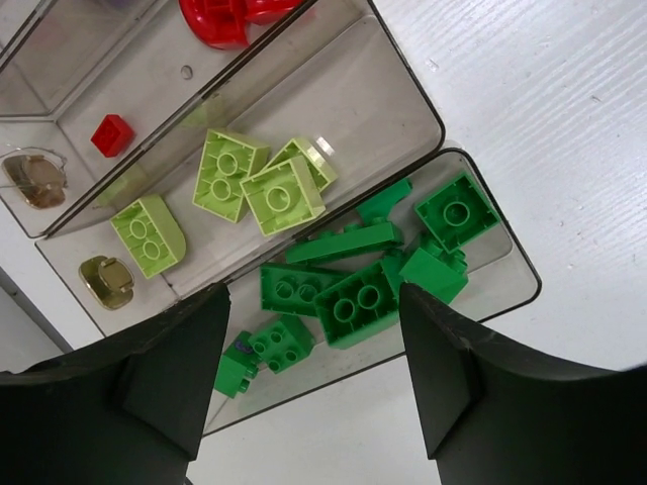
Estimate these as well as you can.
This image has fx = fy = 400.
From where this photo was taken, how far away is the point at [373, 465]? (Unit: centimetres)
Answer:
30.2 centimetres
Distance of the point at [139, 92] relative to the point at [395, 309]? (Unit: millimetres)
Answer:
213 millimetres
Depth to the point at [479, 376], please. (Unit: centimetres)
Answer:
7.0 centimetres
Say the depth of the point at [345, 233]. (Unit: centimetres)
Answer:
21.4 centimetres
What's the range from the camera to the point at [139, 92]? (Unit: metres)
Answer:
0.255 metres
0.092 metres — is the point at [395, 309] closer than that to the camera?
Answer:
No
